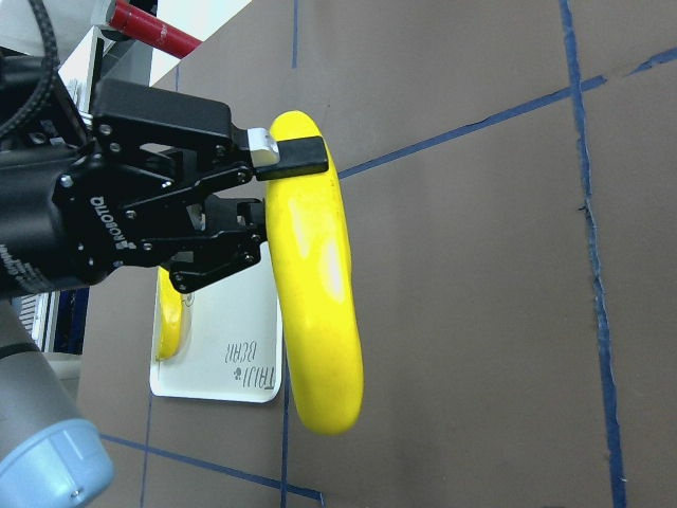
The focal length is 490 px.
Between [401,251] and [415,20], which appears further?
[415,20]

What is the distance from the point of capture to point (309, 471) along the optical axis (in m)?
0.605

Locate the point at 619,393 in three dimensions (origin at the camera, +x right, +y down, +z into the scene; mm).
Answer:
(219, 111, 383)

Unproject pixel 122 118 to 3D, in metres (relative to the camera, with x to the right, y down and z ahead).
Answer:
(-0.095, -0.059, 0.214)

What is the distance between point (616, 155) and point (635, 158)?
0.60 inches

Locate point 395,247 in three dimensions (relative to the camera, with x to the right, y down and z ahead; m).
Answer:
(0.064, -0.006, 0.566)

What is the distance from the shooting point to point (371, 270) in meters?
0.586

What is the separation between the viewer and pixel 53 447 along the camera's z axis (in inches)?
10.94

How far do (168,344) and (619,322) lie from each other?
28.09 inches

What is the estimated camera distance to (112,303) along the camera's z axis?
3.708 ft

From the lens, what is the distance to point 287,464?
2.088 ft

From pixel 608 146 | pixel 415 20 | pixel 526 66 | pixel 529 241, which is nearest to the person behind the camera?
pixel 608 146

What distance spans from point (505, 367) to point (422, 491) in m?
0.156

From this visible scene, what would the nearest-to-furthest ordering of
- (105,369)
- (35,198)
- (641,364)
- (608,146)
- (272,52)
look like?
(35,198)
(641,364)
(608,146)
(272,52)
(105,369)

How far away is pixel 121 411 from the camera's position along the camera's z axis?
1.006 m

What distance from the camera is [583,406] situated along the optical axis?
1.311 ft

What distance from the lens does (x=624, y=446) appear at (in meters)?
0.375

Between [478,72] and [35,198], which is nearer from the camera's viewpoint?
[35,198]

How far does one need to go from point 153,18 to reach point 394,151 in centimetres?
85.6

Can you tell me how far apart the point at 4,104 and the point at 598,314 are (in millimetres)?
430

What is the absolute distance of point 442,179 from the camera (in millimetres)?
534

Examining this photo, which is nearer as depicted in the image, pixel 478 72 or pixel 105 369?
pixel 478 72

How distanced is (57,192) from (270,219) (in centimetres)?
10.0
